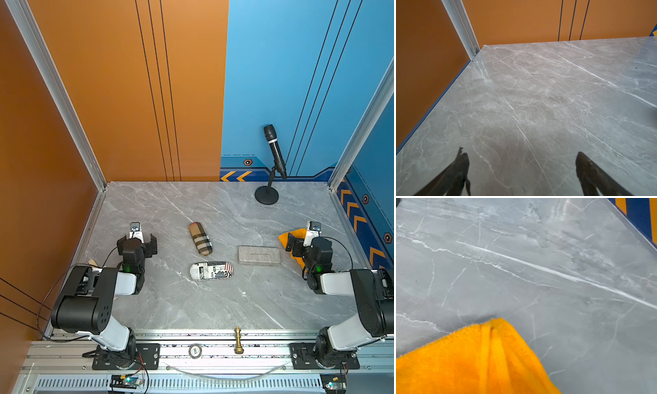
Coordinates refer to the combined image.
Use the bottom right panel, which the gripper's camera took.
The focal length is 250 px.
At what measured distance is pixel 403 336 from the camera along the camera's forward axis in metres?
0.183

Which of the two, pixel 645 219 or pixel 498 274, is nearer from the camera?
pixel 498 274

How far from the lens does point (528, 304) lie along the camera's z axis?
0.232 meters

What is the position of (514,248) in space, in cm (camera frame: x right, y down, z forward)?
(-1.4, -4.7, 27.2)

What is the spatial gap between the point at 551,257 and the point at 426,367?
0.169m

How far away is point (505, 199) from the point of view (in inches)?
12.79

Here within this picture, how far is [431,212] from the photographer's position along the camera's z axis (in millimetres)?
281

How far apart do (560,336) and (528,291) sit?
0.046 m

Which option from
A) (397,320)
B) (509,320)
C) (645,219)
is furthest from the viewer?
(645,219)

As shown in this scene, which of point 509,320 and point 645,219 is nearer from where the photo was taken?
point 509,320

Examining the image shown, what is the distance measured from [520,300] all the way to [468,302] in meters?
0.045

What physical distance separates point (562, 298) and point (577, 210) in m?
0.136

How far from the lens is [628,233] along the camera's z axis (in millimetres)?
323

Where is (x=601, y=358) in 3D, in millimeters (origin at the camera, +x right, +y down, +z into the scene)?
(50, 42, 218)

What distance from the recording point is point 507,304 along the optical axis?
0.226 metres

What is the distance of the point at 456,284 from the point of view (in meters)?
0.226

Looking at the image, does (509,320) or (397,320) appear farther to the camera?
(509,320)

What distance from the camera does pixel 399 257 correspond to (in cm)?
22.9

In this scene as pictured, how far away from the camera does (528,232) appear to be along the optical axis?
0.292m

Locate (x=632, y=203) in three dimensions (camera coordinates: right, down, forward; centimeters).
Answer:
(14.2, -12.6, 42.3)

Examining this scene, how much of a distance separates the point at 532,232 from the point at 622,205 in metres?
0.207

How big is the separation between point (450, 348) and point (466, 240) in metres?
0.137

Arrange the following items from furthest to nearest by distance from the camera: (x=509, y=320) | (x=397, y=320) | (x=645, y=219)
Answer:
1. (x=645, y=219)
2. (x=509, y=320)
3. (x=397, y=320)
